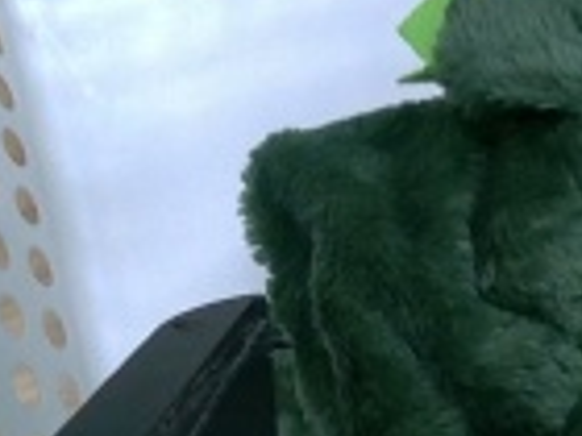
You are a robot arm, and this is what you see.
**Question:** Tell me the distance from the viewpoint to the point at (397, 301). (Unit: cm) A rough figure will do. Return JSON.
**Answer:** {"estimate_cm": 11}

**Question:** Tell me the distance from the viewpoint to the point at (164, 147). (Unit: cm) A rough figure will do. Return JSON.
**Answer:** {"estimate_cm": 22}

**Question:** Tell me the distance from the viewpoint to the point at (367, 105). (Unit: cm) A rough figure will do. Return JSON.
**Answer:** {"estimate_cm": 21}

**Question:** Tell me the distance from the viewpoint to the point at (530, 35). (Unit: cm) A rough figure will do. Return JSON.
**Answer:** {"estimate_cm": 12}

**Question:** Tell me the distance from the viewpoint to the point at (297, 255). (Unit: cm) A rough figure will do. Return JSON.
**Answer:** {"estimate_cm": 14}

**Question:** Tell me the distance from the viewpoint to the point at (47, 234). (Unit: cm) A rough figure will do. Return JSON.
**Answer:** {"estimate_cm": 21}

